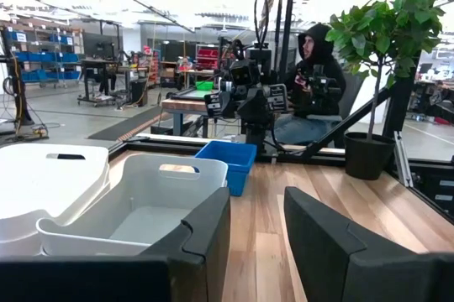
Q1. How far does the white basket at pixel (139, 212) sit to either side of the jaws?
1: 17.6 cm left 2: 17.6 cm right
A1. 1

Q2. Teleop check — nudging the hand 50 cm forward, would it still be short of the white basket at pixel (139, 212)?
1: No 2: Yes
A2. 1

